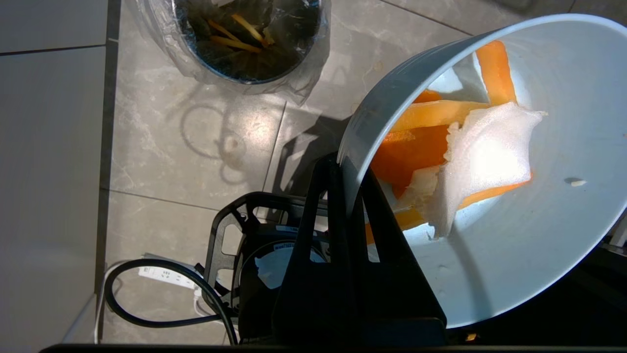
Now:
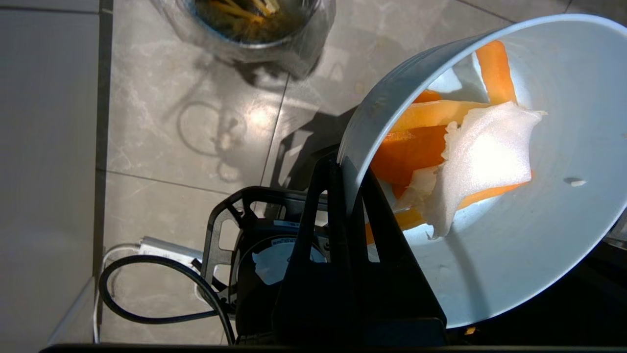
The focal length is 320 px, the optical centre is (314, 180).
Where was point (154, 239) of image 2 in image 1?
[155, 256]
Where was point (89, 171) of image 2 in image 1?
[93, 193]
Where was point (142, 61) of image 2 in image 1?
[145, 86]
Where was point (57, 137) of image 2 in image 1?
[63, 164]
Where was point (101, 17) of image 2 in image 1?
[107, 47]
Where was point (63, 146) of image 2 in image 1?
[69, 172]
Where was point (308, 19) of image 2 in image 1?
[304, 56]
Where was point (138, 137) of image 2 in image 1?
[140, 158]
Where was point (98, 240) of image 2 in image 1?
[100, 257]
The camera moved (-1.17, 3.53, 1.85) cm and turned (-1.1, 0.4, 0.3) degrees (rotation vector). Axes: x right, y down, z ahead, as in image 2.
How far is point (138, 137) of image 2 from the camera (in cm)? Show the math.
Same point in image 1: (140, 158)
Lens distortion: small
Corrected for the turn = (140, 158) rotated by (1.1, -0.4, -0.3) degrees = (137, 153)
Disparity in y = 153 − 137 = 16 px
Pixels from centre = 153 − 180 = -27 px
Depth = (focal length × move down − pixels from centre × move ahead) ÷ disparity = (320 × 3.53 − (-27) × 1.85) ÷ 16 = (1129.6 − (-49.95)) ÷ 16 = 1179.55 ÷ 16 = 73.7 cm
